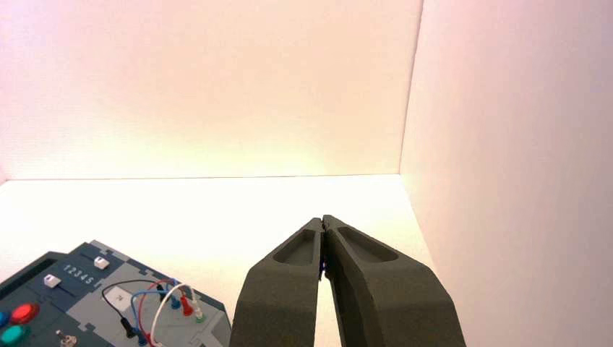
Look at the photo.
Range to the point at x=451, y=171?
Approximately 53.0 centimeters

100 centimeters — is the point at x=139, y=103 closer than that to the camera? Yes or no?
Yes

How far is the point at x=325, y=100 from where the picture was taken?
Approximately 73.5 centimeters

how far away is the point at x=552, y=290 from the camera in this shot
Approximately 32.0 centimeters

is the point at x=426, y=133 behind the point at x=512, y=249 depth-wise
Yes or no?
Yes

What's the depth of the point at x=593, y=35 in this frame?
Approximately 26.3 centimeters

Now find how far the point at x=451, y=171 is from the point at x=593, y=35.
Approximately 29.2 centimeters

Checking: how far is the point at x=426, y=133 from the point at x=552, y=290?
Approximately 37.1 centimeters

